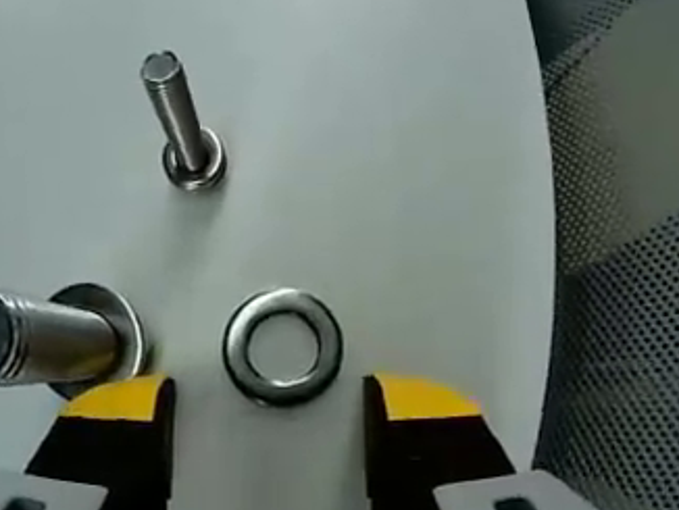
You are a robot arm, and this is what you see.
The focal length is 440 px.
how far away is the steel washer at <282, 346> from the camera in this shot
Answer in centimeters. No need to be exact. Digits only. 13
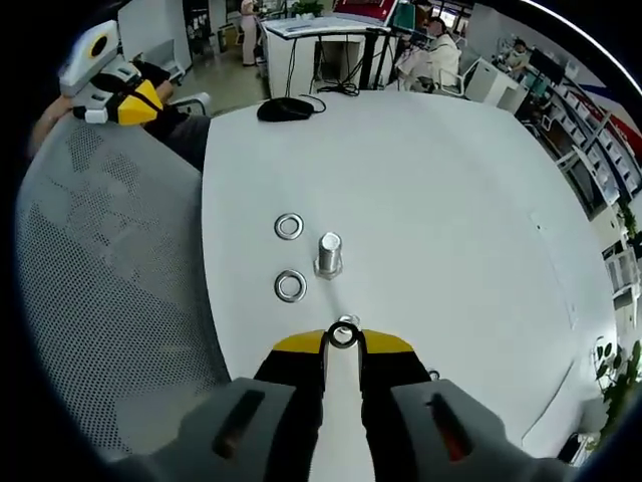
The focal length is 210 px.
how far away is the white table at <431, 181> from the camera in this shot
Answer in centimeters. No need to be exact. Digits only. 31
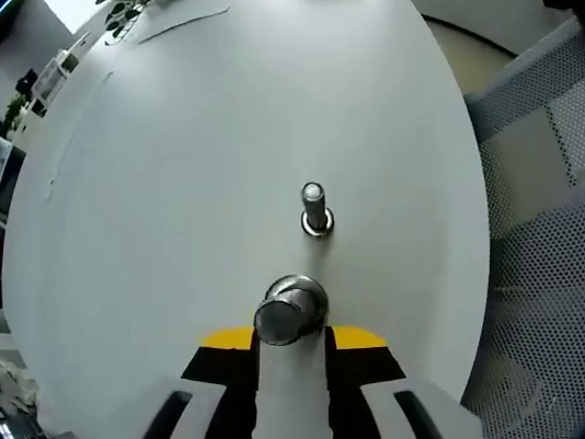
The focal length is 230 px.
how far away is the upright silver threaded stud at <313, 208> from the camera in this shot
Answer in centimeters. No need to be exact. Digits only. 10
